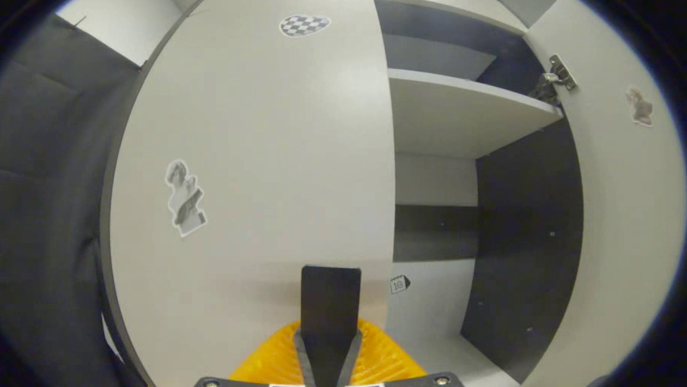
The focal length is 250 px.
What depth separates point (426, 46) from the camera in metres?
0.185

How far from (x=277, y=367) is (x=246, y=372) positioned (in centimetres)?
1.3

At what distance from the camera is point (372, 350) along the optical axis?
0.283 feet

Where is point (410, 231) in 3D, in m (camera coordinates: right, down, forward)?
(0.079, 0.049, 0.274)

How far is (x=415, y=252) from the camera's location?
10.73 inches

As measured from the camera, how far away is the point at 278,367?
0.238 feet

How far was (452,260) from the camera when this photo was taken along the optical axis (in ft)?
0.888

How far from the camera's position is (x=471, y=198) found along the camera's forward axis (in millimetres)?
275

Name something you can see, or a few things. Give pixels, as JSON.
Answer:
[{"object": "metal hinge", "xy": [554, 79]}, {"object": "white shelf", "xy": [456, 113]}]

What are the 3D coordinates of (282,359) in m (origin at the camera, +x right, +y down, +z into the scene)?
(-0.024, 0.080, 0.078)

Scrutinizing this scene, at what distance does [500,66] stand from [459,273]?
273 millimetres

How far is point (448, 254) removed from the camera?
10.71 inches

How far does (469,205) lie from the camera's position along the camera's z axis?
27.5 centimetres

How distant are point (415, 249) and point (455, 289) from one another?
0.084 meters
